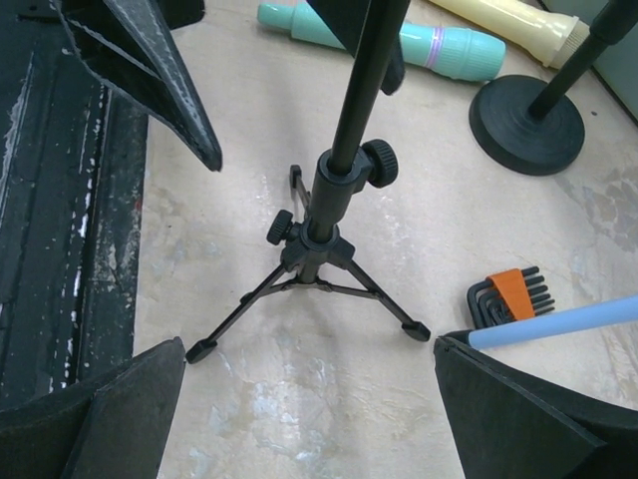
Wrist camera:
**Say whether the thin black tripod-holder pole at pixel (356,164) is less than 20 centimetres from the pincer tips.**
yes

**what's the side-to-side gap from the fingers to the black round-base mic holder at pixel (526,124)
A rough figure will do. Use a full sentence.**
The horizontal offset in the image from the tool tip to the black round-base mic holder at pixel (526,124) is 20 centimetres to the right.

**What is the projected distance from the fingertips to the black round-base mic holder at pixel (526,124) along the approach direction? A rough figure will do. Use a full sentence.**
Looking down the gripper's axis, the fingertips are behind the black round-base mic holder at pixel (526,124) by 28 centimetres.

